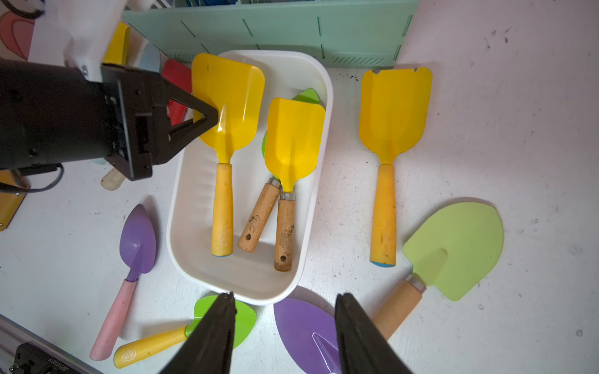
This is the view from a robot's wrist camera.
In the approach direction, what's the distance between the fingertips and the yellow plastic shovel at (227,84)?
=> 18.2cm
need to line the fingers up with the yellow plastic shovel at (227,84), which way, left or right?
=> left
